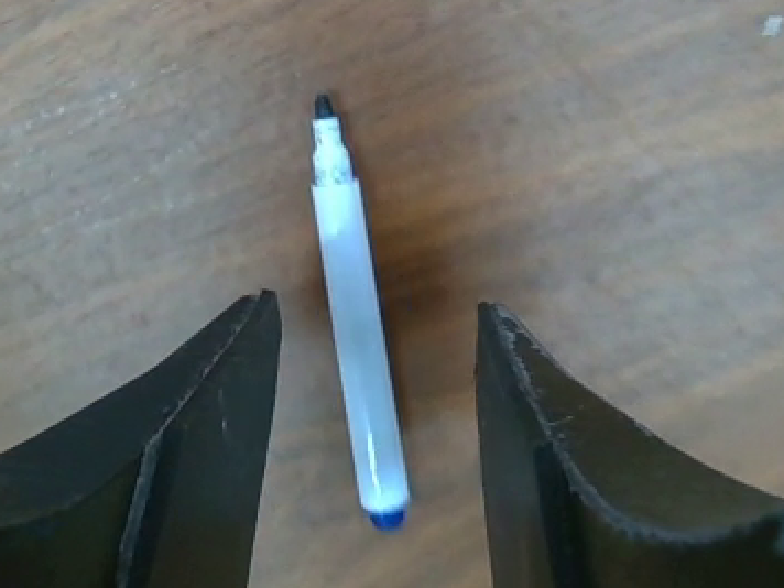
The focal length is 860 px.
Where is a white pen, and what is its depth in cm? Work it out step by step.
Pixel: (346, 256)
Endpoints: (320, 95), (390, 530)
Span in the image = √((390 − 320)² + (530 − 95)²) = 441 px
Physical span ≈ 8.9 cm
Distance from the camera = focal length × physical span ÷ span in the image = 860 × 8.9 ÷ 441 = 17.4 cm
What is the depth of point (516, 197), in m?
0.169
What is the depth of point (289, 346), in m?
0.174
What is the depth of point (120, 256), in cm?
17.1
